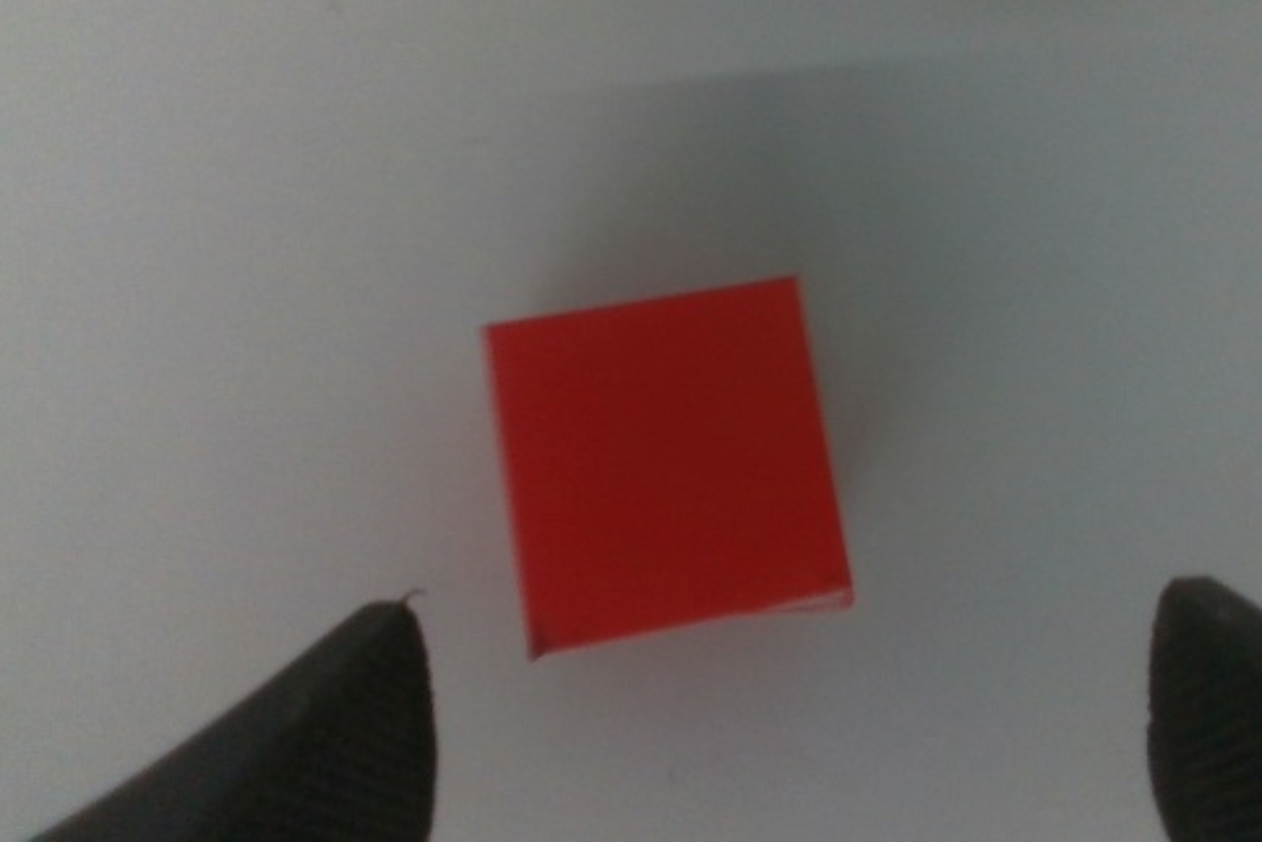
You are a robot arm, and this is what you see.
width of the cube in scene ... 4.9 cm
the cube z-depth ... 17.9 cm
